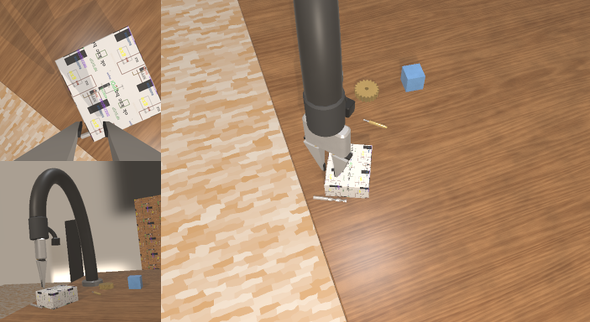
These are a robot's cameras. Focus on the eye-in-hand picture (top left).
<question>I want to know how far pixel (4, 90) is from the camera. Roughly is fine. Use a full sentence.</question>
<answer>Along the camera's viewing axis, pixel (4, 90) is 102 cm out.</answer>
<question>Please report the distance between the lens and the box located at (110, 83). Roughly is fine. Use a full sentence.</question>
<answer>The range from the camera to the box located at (110, 83) is 13 cm.</answer>
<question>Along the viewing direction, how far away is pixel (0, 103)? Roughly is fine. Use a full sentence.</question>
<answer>The distance between the lens and pixel (0, 103) is 103 cm.</answer>
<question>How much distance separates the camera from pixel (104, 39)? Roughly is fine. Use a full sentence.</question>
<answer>From the lens, pixel (104, 39) is about 13 cm away.</answer>
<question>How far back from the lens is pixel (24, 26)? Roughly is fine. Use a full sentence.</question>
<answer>By my estimate, pixel (24, 26) is 18 cm from the camera.</answer>
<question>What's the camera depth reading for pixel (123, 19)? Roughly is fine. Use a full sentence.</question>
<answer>The z-distance from the camera to pixel (123, 19) is 16 cm.</answer>
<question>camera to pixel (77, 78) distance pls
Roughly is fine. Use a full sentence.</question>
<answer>Pixel (77, 78) has a depth from the camera of 13 cm.</answer>
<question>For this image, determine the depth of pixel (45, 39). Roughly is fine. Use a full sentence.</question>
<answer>The picture puts pixel (45, 39) at a depth of 18 cm.</answer>
